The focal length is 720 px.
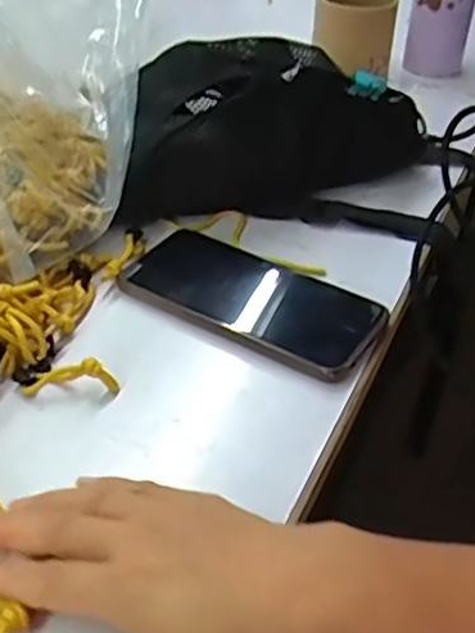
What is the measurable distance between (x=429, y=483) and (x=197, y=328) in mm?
1132

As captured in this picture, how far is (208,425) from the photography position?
14.87 inches

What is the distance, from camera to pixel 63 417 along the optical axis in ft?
1.264

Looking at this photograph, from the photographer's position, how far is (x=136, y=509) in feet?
0.987

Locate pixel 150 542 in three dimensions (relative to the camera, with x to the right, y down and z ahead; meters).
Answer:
(-0.033, 0.088, 0.278)

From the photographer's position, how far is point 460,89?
29.63 inches

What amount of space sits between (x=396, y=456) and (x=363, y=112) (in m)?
1.003

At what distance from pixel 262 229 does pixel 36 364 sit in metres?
0.207

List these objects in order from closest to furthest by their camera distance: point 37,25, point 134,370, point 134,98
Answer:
point 134,370, point 134,98, point 37,25

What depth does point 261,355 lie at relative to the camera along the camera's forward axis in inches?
16.46

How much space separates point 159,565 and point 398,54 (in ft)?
2.152

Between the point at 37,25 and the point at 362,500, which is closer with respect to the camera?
the point at 37,25

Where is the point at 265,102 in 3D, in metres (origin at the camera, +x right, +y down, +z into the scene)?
(0.020, -0.153, 0.523)

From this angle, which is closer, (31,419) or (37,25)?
(31,419)

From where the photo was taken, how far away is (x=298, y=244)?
1.729 ft

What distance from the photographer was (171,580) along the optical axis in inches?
10.34

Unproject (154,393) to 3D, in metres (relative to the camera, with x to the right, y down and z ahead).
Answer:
(-0.045, 0.043, 0.397)

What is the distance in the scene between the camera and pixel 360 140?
0.563 meters

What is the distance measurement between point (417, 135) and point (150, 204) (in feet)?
0.729

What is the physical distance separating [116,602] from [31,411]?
0.148m

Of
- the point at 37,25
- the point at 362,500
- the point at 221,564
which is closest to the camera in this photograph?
the point at 221,564

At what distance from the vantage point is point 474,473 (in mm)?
1409
